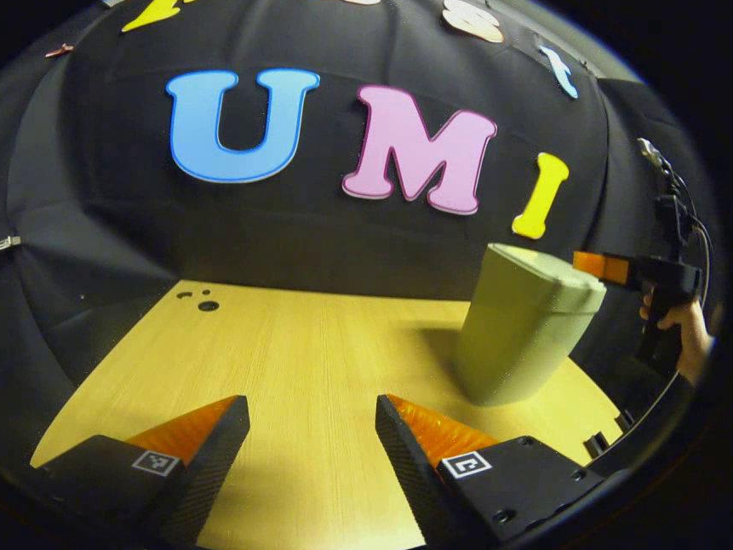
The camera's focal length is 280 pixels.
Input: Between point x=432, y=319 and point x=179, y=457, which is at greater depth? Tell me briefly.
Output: Point x=432, y=319.
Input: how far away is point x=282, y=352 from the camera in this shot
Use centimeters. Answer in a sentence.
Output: It's about 48.3cm away.
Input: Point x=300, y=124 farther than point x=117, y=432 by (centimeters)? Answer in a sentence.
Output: I'd say 29.8cm.
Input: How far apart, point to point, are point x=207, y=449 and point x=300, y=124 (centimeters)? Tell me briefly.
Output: About 60.9cm, straight-line.
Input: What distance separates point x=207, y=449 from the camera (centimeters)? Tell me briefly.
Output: Approximately 7.2cm.
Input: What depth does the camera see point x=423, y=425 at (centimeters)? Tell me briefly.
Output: Somewhere near 11.1cm.
